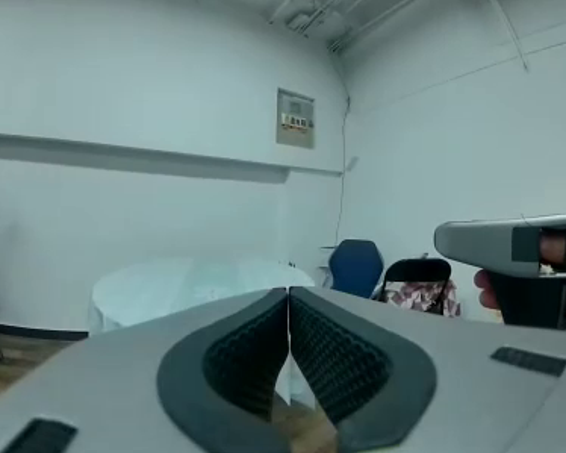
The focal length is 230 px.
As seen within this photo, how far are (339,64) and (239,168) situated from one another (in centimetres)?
179.4

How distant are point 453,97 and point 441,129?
0.281m

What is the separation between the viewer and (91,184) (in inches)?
51.40

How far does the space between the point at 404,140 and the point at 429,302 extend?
52.41 inches

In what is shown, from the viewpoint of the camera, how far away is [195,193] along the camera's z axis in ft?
5.621

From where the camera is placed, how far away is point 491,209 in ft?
4.214

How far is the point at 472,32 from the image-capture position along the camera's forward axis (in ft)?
3.565

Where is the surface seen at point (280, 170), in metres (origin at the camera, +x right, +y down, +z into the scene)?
(-0.021, -0.524, 2.098)

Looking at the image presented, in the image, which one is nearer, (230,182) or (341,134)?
(230,182)

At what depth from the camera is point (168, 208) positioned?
5.297 feet

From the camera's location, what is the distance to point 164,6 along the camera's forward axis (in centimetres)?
118.9

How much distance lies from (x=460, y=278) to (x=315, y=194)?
1.423m

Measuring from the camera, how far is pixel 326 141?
2179mm

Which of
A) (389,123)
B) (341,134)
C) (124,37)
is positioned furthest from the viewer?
(341,134)

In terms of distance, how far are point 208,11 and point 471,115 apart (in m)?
2.359

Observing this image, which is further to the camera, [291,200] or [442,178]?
[291,200]

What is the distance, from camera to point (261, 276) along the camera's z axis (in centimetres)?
115.7

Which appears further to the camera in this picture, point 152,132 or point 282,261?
point 282,261

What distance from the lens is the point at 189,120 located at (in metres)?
1.475

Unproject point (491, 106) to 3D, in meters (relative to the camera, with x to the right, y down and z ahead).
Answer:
(1.526, -0.784, 1.160)

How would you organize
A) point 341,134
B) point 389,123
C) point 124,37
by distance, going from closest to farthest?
point 124,37, point 389,123, point 341,134

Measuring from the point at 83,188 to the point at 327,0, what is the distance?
2.608 metres

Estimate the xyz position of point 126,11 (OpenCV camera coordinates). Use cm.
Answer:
(-123.2, -157.4, 104.9)
